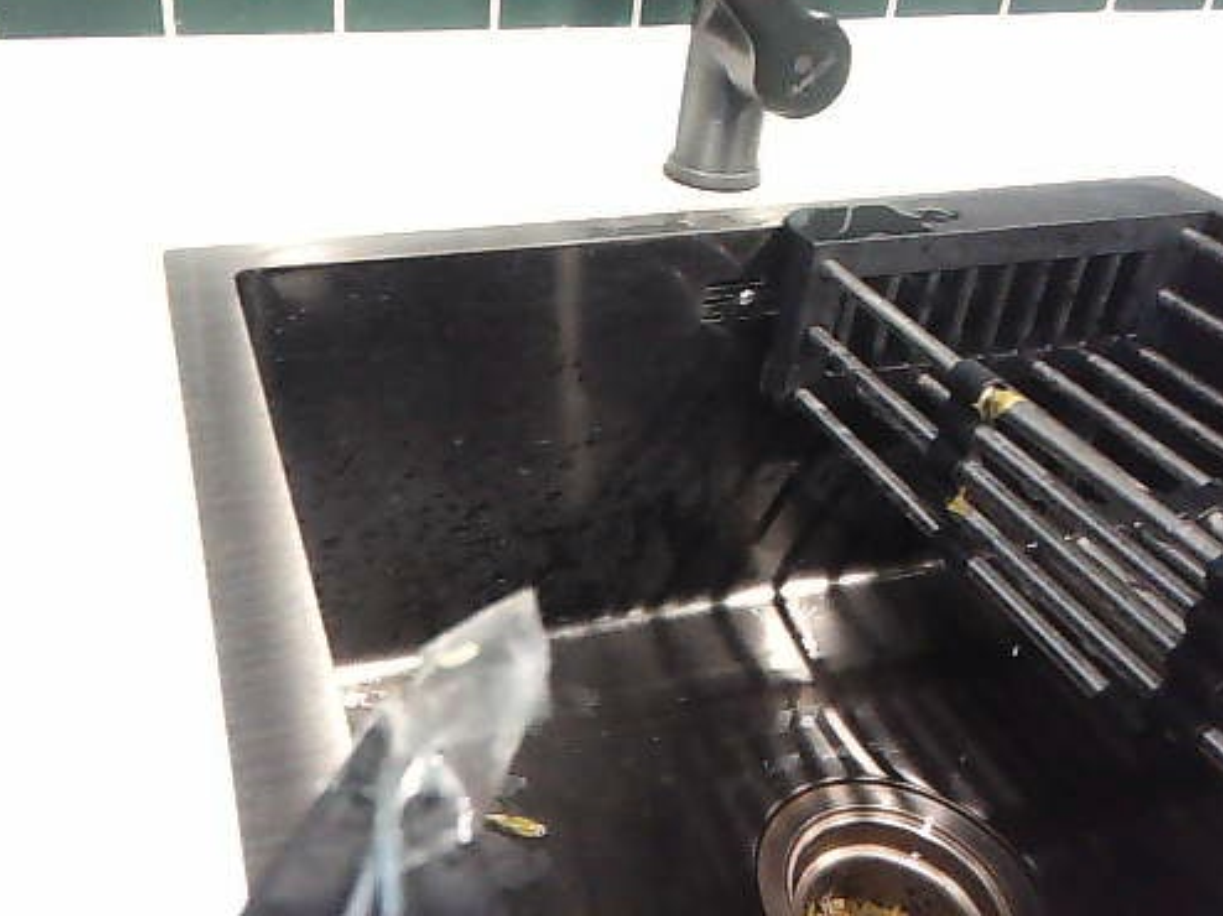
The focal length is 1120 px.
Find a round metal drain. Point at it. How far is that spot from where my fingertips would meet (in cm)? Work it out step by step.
Where the fingertips would meet: at (393, 775), depth ≈ 9.5 cm
Round metal drain: at (855, 847), depth ≈ 45.3 cm
Forward = object depth - fingertip depth = 45.3 - 9.5 = 35.8 cm
Right of the fingertips ≈ 15.0 cm
Down from the fingertips ≈ 17.2 cm
Total distance = √(forward² + right² + down²) = √(35.8² + 15.0² + 17.2²) = 42.5 cm
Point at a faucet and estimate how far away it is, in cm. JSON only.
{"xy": [761, 55], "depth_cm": 44.8}
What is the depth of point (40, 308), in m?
0.390
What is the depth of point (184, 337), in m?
0.373
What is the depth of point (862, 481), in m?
0.567
